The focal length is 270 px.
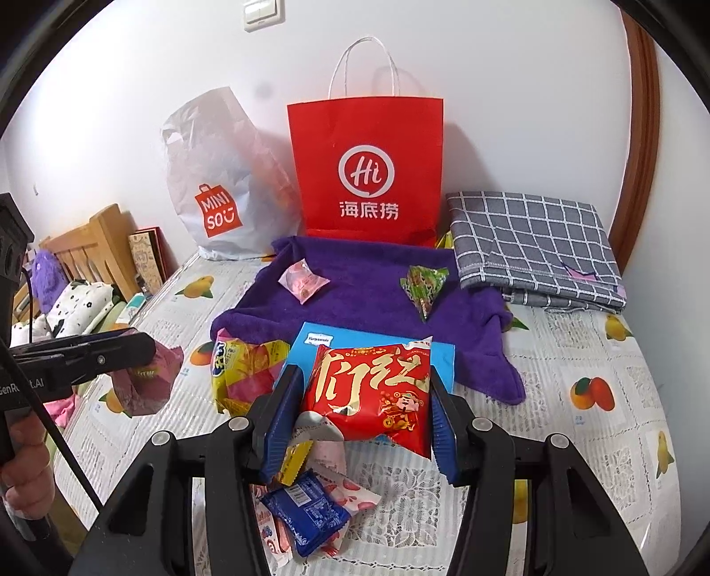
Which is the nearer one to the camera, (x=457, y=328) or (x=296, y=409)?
(x=296, y=409)

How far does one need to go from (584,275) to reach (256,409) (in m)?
0.49

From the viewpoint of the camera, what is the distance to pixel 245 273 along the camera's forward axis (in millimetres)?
456

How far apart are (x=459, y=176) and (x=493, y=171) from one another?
0.07 metres

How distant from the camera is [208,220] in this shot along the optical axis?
0.44 m

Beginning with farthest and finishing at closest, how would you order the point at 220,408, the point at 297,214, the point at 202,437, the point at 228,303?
the point at 297,214 → the point at 228,303 → the point at 220,408 → the point at 202,437

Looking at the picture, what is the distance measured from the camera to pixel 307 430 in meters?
0.09

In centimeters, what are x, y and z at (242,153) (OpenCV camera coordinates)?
(-18.5, -23.3, 35.6)

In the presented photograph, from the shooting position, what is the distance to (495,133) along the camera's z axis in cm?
39.4

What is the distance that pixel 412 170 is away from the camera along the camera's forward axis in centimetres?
35.9

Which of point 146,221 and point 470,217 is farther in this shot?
point 146,221

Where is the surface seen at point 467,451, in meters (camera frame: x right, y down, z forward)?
(0.031, 0.043, 0.066)

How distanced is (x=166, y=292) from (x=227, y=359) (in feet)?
1.04

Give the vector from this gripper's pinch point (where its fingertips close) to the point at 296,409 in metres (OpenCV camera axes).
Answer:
(-0.026, 0.005, -0.031)

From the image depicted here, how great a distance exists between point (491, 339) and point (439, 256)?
17.7 centimetres

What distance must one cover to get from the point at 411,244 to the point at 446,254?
6.1 centimetres

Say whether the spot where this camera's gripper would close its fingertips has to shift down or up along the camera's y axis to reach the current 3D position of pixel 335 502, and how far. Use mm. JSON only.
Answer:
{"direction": "down", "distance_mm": 121}

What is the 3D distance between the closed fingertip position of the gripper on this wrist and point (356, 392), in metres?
0.04

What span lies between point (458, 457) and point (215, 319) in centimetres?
35.3

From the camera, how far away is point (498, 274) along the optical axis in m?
0.34

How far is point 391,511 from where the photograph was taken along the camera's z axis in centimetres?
18.1

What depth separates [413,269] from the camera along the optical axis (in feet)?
1.11

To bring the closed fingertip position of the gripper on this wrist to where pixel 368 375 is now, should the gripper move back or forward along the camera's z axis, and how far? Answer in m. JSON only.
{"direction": "back", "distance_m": 0.030}

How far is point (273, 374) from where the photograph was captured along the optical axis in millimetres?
275

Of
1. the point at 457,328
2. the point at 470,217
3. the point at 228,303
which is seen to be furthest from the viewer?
the point at 470,217

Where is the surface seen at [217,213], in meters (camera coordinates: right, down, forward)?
(-0.259, -0.159, 0.429)
